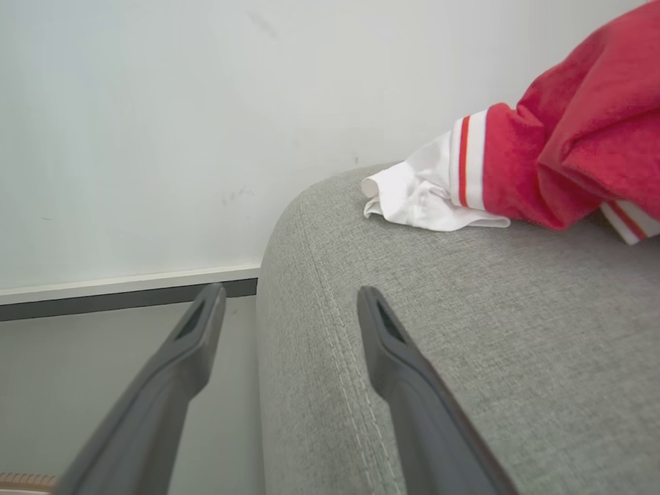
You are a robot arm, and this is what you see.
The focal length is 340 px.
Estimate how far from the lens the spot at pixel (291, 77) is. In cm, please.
45.7

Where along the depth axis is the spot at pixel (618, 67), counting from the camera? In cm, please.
13.5

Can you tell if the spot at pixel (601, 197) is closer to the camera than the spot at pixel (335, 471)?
nope

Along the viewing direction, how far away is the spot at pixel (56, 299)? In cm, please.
54.1

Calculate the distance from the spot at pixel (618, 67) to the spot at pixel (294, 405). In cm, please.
19.3

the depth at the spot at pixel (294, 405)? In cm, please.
15.7

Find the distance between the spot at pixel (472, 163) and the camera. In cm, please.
18.3

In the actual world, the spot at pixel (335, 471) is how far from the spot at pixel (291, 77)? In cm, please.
46.1

